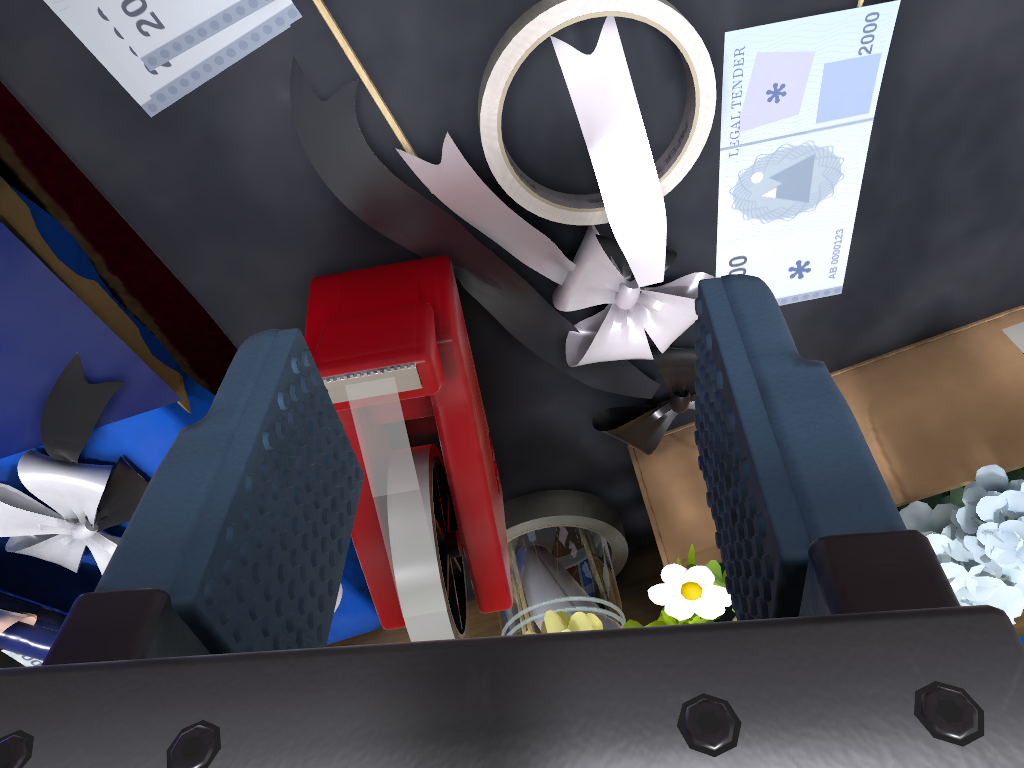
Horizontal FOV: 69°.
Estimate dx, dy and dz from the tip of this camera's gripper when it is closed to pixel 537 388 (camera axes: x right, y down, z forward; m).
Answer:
(0.014, 0.002, 0.266)

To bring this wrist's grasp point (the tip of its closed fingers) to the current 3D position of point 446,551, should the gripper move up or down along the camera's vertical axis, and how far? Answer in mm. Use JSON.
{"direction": "down", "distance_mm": 75}

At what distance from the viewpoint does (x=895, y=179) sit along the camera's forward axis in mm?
334

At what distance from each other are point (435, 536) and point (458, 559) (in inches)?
3.20

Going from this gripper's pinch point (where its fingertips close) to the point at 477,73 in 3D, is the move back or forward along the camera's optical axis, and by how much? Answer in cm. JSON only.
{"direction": "forward", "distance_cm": 15.0}

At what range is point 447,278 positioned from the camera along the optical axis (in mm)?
319

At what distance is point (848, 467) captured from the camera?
0.271ft

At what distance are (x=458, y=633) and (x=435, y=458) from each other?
0.077 metres

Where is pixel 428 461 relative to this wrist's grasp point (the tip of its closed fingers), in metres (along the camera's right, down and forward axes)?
(-0.036, 0.032, 0.187)

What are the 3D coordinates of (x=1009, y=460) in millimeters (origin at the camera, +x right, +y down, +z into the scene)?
(230, 35, 343)

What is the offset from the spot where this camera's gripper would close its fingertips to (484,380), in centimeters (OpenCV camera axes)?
(-1.4, -0.3, 25.8)

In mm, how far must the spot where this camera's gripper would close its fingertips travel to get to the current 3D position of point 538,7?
188

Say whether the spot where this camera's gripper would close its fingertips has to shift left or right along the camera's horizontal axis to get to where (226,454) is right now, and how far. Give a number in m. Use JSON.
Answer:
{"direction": "left", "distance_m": 0.039}

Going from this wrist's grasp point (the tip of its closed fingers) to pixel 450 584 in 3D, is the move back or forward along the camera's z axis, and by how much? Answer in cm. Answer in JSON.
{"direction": "forward", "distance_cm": 20.7}

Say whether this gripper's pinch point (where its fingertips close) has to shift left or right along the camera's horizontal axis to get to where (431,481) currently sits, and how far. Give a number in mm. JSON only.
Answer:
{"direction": "left", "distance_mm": 34}

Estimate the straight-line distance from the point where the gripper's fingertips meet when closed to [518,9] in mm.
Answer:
192

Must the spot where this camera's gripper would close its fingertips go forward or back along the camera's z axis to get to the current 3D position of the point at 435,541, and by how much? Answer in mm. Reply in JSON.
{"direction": "forward", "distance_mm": 167}

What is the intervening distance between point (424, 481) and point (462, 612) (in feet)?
0.279

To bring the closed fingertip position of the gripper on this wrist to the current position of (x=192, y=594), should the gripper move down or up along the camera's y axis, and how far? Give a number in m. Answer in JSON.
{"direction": "down", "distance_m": 0.023}

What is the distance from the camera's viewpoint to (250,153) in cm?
29.3
